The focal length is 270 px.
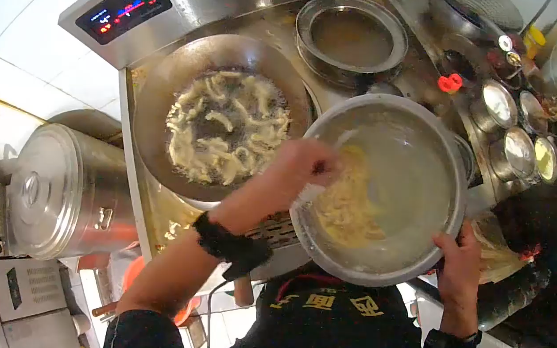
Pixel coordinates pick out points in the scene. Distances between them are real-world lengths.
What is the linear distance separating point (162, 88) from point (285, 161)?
525 mm

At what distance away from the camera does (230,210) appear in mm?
313

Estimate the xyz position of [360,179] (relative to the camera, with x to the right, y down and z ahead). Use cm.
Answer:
(16.0, 0.8, 51.7)

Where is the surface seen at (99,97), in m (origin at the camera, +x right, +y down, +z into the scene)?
(-0.780, -0.375, 0.997)

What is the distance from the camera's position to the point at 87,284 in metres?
1.262

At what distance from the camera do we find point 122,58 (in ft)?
2.321

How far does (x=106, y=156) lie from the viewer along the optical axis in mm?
825

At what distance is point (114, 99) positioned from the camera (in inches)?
40.33

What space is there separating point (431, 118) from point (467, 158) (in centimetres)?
34.0

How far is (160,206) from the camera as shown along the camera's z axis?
67.7 cm

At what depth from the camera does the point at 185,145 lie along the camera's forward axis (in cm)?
61.8

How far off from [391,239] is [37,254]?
1.169 meters

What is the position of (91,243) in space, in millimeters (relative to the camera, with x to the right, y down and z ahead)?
(-742, 259, 873)

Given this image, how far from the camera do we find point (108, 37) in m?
0.603

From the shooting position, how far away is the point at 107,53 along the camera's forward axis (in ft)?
2.112
